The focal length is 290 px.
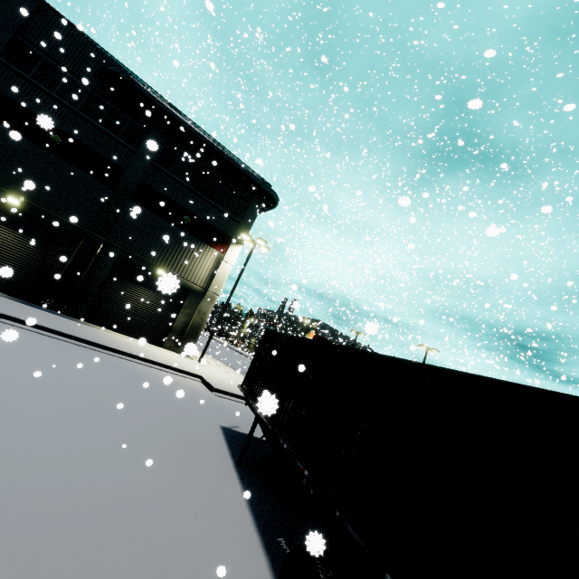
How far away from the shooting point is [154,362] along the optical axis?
14.5 metres

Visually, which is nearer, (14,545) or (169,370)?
(14,545)

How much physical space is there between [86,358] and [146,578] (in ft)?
32.1

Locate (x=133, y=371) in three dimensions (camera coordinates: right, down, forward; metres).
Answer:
(-6.52, 3.42, 12.09)

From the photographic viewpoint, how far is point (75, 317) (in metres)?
17.1

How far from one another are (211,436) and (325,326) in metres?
45.4

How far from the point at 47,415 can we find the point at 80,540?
3503 millimetres

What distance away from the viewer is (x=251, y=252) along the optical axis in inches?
875

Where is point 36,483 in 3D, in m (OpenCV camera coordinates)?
(-3.62, 2.78, 4.15)

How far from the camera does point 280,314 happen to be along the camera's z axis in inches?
2463

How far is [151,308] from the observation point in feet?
64.6

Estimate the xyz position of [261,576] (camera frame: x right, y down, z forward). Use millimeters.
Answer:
(-412, 4155, 4188)

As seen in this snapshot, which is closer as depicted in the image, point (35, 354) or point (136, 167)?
point (35, 354)

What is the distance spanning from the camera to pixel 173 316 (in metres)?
7.91

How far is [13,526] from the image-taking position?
3357 millimetres

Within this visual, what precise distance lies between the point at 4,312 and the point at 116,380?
587 cm

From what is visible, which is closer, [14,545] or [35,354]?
[14,545]

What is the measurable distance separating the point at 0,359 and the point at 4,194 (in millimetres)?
12417

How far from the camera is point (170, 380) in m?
5.61

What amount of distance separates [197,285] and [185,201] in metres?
5.95

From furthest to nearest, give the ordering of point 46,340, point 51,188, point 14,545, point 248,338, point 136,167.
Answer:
point 248,338 → point 136,167 → point 51,188 → point 46,340 → point 14,545

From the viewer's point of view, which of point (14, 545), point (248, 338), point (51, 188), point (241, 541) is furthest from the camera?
point (248, 338)

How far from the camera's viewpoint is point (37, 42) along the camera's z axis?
51.3ft
